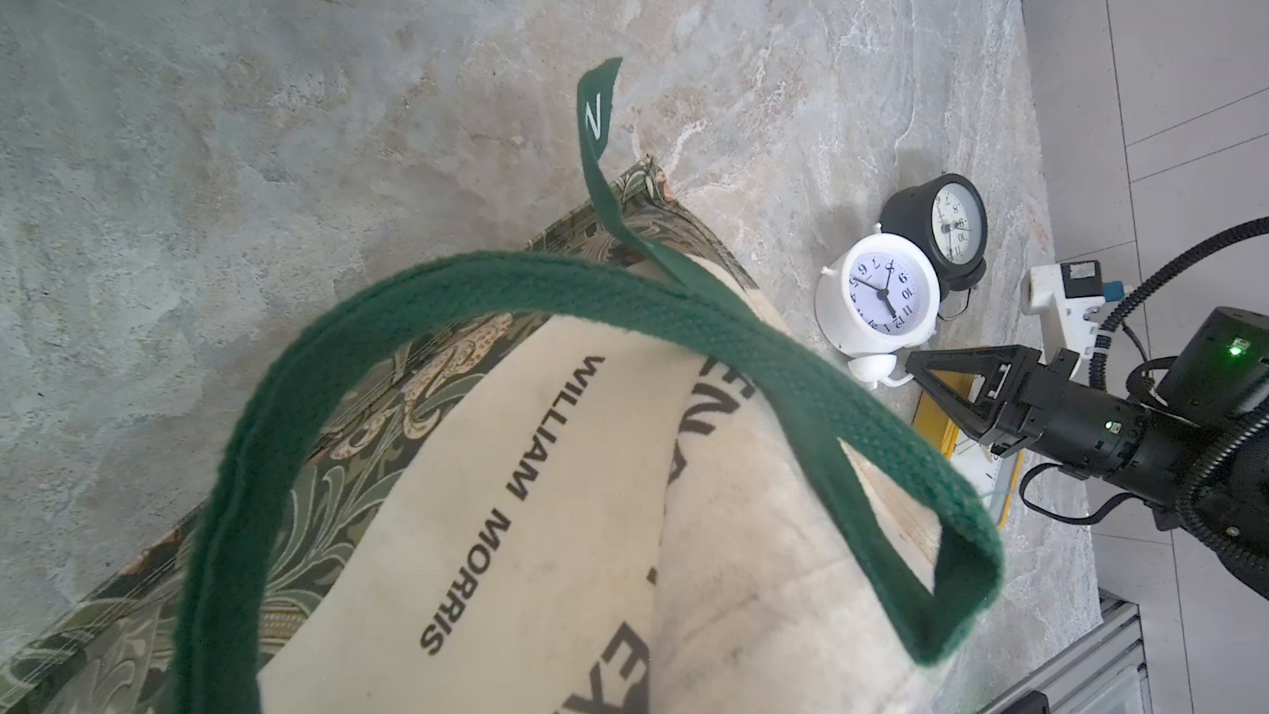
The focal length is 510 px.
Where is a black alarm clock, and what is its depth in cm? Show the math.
Location: (938, 212)
Opposite edges: (910, 187), (984, 271)
Size in pixels = sqrt((984 - 910)^2 + (271 - 187)^2) = 112 px
Actual size ≈ 10.0 cm
Distance from the camera = focal length * actual size / size in pixels = 510 * 10.0 / 112 = 45.5 cm
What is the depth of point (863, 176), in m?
0.45
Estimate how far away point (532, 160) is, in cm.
32.6
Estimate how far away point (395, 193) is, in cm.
29.2
